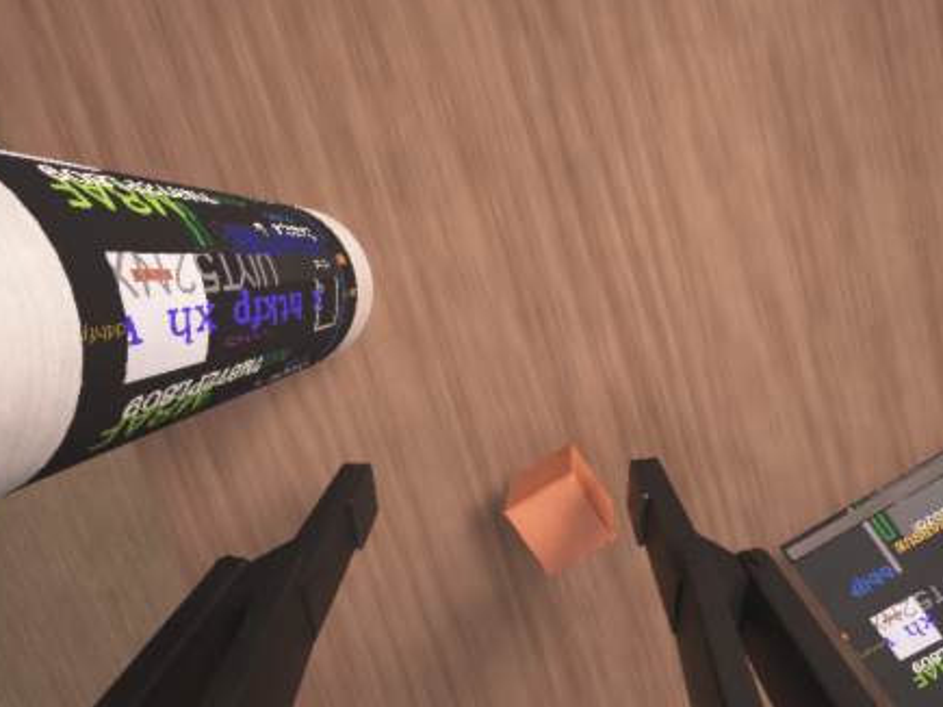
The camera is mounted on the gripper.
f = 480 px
fingertip proximity the bottle @ (48,317) or the block @ (560,510) - The block.
required lateral move for the point at (727,369) - Right.
the point at (727,369) camera distance - 7.6 inches.
Up/down (gripper camera) from the gripper axis to the point at (727,369) - Up.
